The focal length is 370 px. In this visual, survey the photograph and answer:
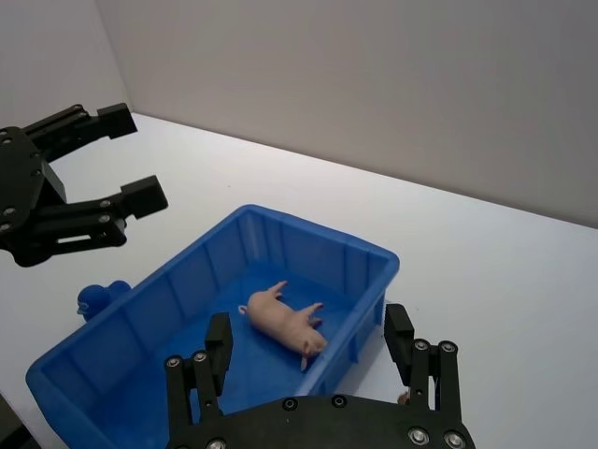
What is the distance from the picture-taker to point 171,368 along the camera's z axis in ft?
0.476

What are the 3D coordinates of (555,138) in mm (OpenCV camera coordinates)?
(284, -95, 400)

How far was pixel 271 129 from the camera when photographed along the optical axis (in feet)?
2.134

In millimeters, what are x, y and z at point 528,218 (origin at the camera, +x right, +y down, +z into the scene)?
(282, -8, 445)

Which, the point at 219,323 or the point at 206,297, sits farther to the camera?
the point at 206,297

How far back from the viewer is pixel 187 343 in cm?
34.1

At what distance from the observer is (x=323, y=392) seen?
0.876 feet

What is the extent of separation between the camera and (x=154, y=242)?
0.478 metres

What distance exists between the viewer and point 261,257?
0.418 metres

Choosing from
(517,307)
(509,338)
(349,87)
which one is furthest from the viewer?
(349,87)

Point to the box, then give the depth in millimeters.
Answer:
(322, 233), 346 millimeters

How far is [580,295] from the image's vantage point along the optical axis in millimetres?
350

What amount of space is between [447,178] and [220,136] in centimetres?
43.4

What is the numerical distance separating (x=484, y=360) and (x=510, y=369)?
20 mm

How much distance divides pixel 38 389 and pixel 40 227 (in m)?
0.133

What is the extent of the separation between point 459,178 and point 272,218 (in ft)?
0.907

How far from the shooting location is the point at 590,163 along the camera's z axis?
0.392 m

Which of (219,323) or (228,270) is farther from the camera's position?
(228,270)
